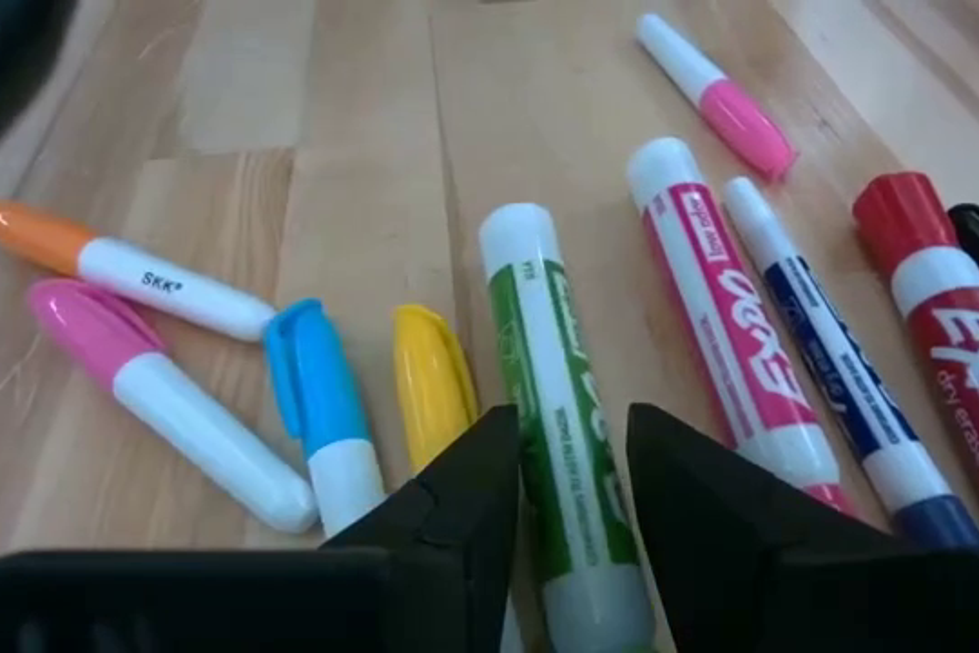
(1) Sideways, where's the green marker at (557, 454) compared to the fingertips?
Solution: Left by 0.4 centimeters.
